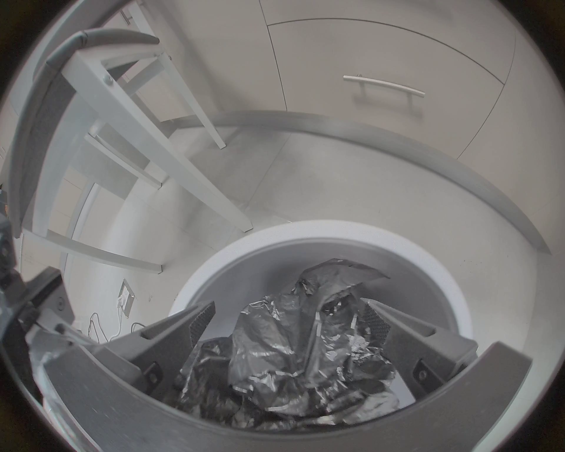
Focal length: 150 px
* **depth reading for the spot at (199, 286):** 9 centimetres
* **depth reading for the spot at (303, 218):** 36 centimetres
* **depth reading for the spot at (407, 215):** 31 centimetres
* **depth reading for the spot at (199, 139):** 60 centimetres
* **depth reading for the spot at (259, 222):** 38 centimetres
